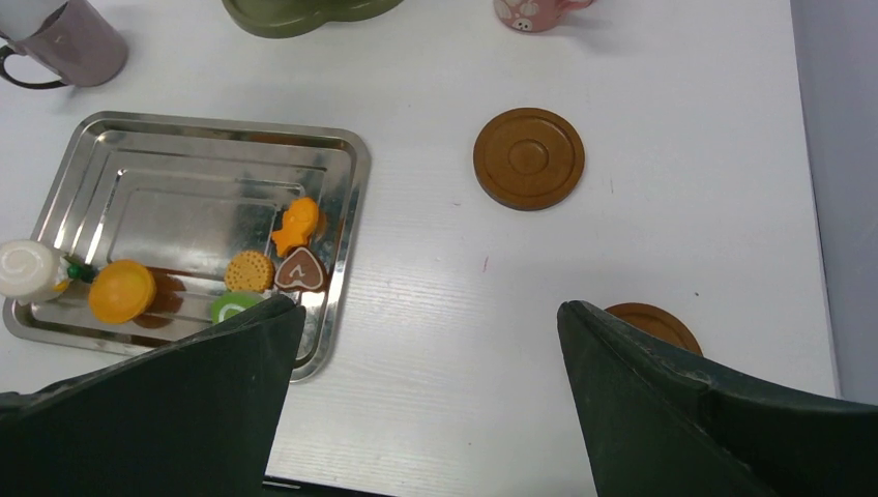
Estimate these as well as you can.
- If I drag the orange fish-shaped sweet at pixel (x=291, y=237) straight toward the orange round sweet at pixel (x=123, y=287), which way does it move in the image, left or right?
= left
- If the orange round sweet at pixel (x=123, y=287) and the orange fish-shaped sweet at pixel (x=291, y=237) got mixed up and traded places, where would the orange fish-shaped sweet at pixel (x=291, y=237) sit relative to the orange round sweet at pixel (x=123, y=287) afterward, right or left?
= left
